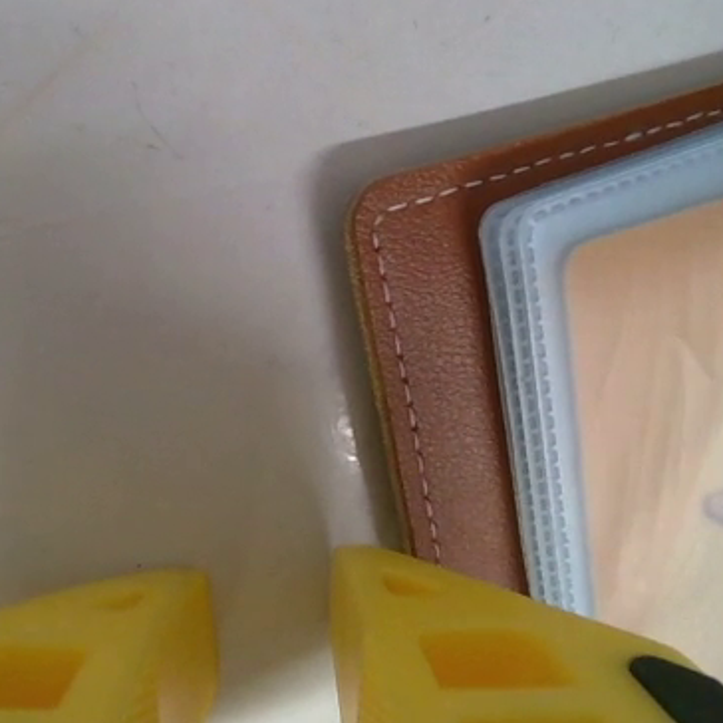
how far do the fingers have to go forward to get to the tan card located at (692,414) 0.013 m
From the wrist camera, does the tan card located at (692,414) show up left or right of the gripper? Right
